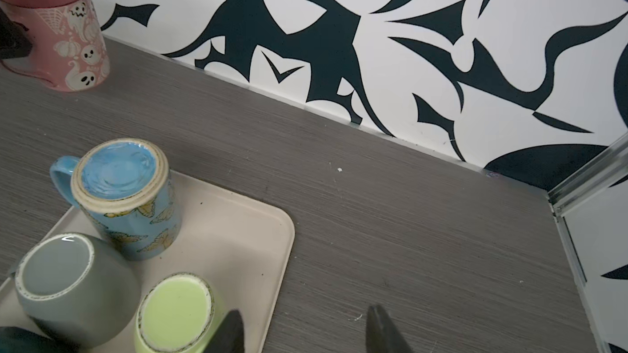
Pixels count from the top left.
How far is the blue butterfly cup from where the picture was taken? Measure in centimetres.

27.6

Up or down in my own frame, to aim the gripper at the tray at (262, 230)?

down

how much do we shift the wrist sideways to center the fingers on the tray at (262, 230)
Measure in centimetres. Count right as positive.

-7.1

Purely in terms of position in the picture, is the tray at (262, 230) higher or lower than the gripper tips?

higher

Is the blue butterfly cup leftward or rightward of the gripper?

left

